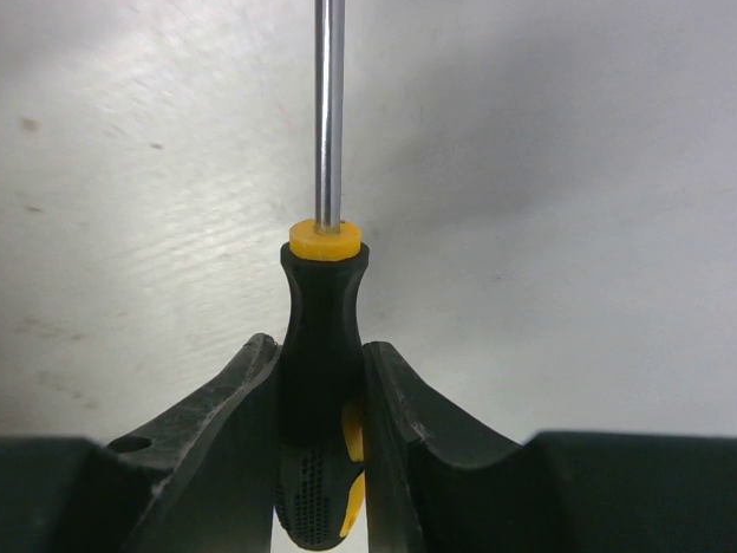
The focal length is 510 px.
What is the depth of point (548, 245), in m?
0.18
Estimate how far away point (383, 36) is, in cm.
15.1
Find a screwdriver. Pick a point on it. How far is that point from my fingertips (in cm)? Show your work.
Where the fingertips would meet: at (324, 341), depth ≈ 14.9 cm
Screwdriver: at (323, 255), depth ≈ 11.9 cm
Ahead = object depth - fingertip depth = 11.9 - 14.9 = -3.0 cm
Right of the fingertips ≈ 0.0 cm
Down from the fingertips ≈ -2.3 cm
Distance = √(ahead² + right² + down²) = √((-3.0)² + 0.0² + (-2.3)²) = 3.8 cm
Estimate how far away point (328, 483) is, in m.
0.13
